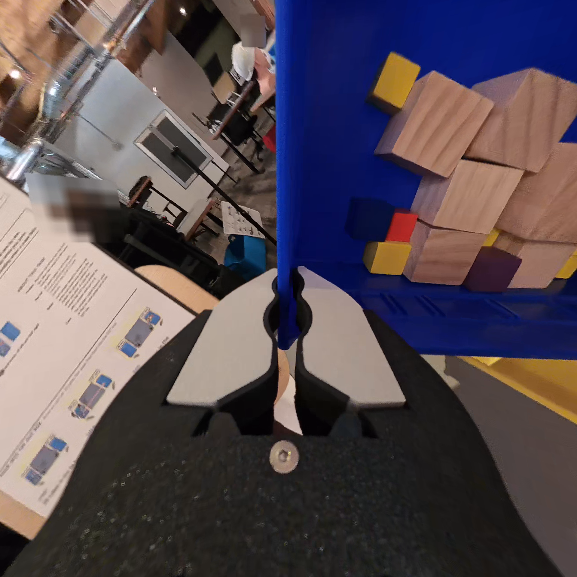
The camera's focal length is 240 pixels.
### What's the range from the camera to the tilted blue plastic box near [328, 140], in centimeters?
It's roughly 15.8 centimeters from the lens.

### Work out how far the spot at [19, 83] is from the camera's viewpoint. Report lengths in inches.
146.9 inches.

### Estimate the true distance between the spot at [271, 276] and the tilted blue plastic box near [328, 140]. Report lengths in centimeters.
They're about 10.6 centimeters apart.

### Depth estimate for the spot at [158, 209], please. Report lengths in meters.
It's 4.868 meters away.

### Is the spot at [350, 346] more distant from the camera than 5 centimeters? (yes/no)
Yes.

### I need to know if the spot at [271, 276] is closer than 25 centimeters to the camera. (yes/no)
Yes.

